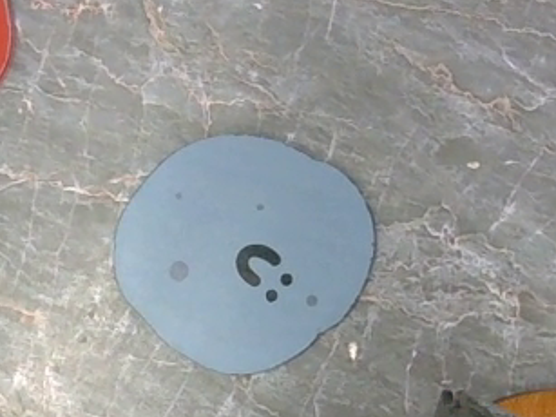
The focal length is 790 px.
Prompt: Would you mind estimating how wide the blue coaster is? Answer in m.
Response: 0.083

Prompt: The blue coaster is how far from the camera? Answer in m.
Response: 0.273

